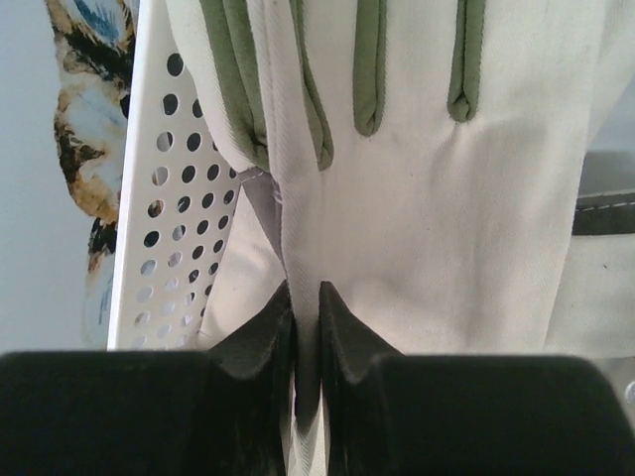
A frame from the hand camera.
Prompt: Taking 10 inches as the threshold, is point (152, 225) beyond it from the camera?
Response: No

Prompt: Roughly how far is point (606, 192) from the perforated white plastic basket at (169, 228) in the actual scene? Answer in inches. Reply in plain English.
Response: Roughly 7.2 inches in a straight line.

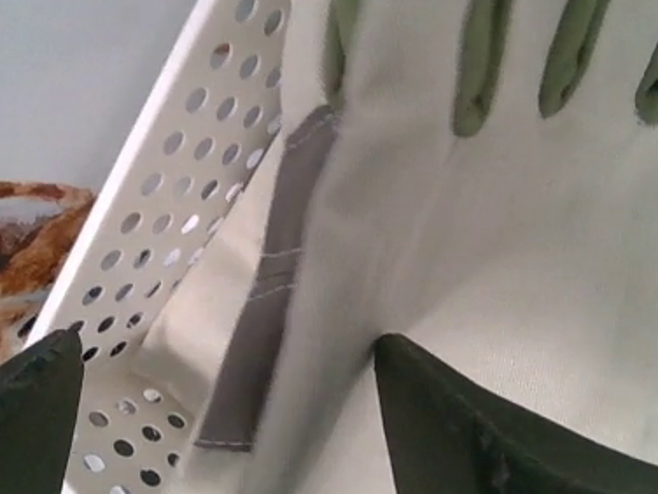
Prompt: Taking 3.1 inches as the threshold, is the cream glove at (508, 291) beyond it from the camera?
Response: Yes

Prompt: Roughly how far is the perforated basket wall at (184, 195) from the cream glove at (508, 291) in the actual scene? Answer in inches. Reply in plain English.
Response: Roughly 4.2 inches in a straight line.

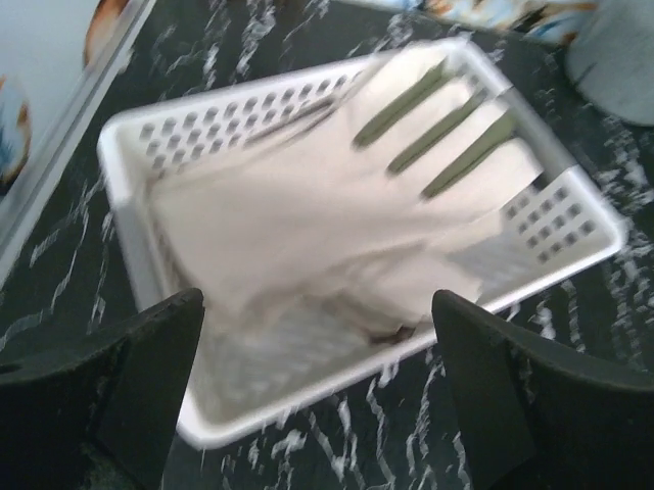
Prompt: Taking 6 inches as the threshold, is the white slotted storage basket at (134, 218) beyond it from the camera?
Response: Yes

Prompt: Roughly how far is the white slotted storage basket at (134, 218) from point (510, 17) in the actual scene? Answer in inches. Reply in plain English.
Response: Roughly 19.6 inches in a straight line.

